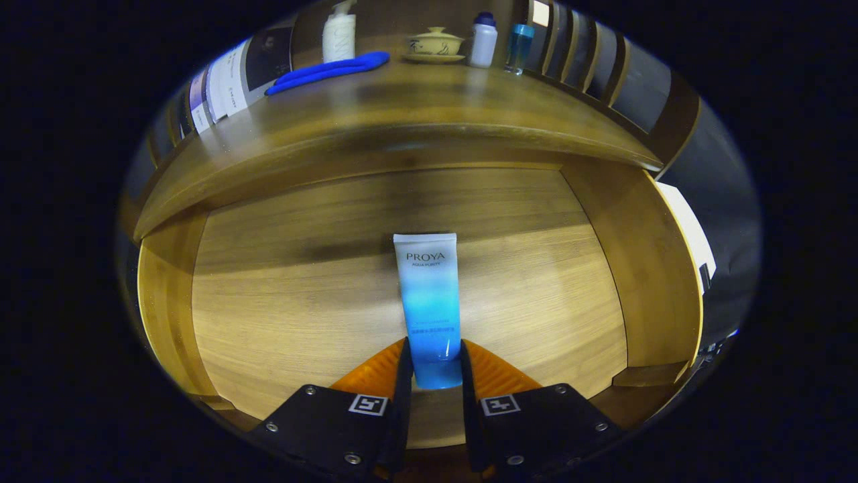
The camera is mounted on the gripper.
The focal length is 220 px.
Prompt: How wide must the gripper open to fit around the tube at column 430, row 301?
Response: 3.3 cm

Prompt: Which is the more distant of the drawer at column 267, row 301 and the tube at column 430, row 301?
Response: The drawer

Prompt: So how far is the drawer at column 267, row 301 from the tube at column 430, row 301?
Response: 15.4 cm

